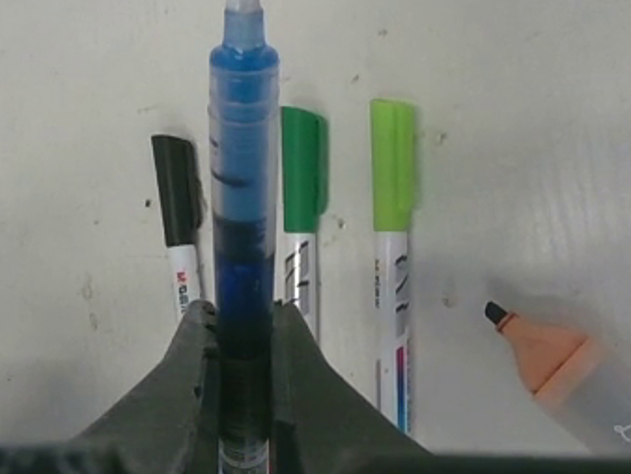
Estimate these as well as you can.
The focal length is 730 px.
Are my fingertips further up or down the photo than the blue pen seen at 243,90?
The fingertips are further down in the photo.
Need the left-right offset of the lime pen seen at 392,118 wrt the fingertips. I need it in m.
From here, 0.043 m right.
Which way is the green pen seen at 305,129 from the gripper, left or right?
Right!
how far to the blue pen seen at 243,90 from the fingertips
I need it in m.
0.066 m from the fingertips.
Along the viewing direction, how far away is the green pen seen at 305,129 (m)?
The depth is 0.236 m.
